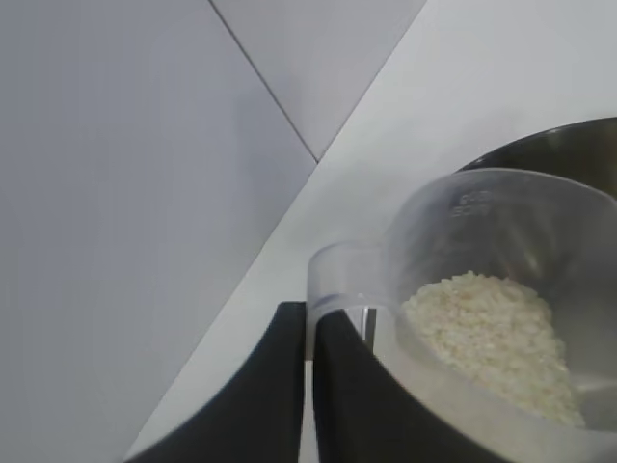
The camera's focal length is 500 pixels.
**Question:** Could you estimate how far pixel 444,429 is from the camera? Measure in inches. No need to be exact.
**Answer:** Pixel 444,429 sits about 3in away.

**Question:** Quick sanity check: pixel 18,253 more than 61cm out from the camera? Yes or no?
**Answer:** No

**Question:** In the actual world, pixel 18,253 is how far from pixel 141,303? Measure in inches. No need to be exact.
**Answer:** It's about 4in.

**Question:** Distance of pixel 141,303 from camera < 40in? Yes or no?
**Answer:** Yes

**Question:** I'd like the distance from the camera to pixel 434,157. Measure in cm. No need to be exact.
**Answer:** Looks like 45cm.

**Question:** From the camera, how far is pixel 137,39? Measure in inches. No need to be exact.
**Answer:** The depth is 14in.

